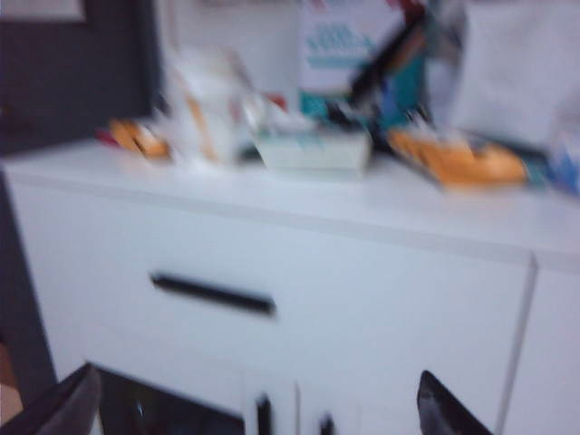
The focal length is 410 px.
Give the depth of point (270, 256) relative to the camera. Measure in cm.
Somewhere near 41.1 centimeters.
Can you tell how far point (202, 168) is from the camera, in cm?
Depth: 50.0 centimeters.
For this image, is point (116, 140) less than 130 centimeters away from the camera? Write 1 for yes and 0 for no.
1
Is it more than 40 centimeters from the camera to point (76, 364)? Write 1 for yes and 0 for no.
1
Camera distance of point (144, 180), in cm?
About 45.2 centimeters from the camera.
